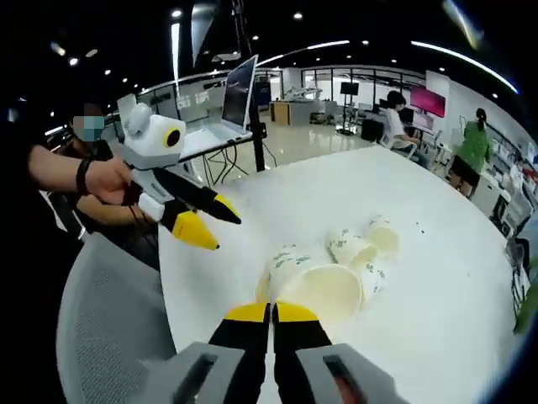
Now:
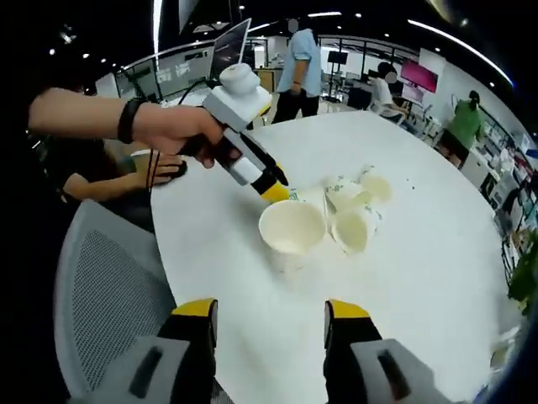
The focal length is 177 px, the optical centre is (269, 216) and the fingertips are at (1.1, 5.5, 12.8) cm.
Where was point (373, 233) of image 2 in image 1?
[374, 293]
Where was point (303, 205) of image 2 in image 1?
[298, 266]
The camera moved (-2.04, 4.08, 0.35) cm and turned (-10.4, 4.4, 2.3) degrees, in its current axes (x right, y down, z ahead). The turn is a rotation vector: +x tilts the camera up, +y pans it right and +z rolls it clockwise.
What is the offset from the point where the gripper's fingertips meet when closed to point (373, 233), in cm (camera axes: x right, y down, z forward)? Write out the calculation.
Match in image 1: (374, 293)
Lens distortion: too large to triangulate
Estimated depth: about 22.9 cm
Right of the camera: about 15.3 cm
Down from the camera: about 2.6 cm
Offset = (right, down, depth) - fingertips = (15.3, 2.6, 22.9) - (1.1, 5.5, 12.8) = (14.2, -2.9, 10.1) cm
If I closed now, would that point be between the fingertips? no
